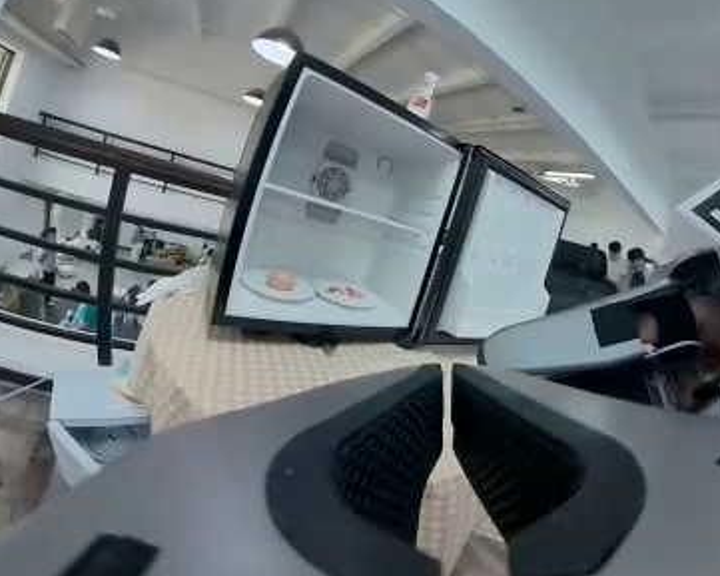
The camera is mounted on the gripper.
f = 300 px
> Would the point at (x=417, y=347) be more than 170 centimeters from the camera in this shot? True or false?
false
> Would the point at (x=427, y=10) be more than 300 centimeters from the camera in this shot? True or false?
false
> Would the point at (x=365, y=42) be more than 100 centimeters from the camera in this shot? True or false?
true
> Would the point at (x=677, y=182) be more than 700 centimeters from the camera in this shot? True or false?
false
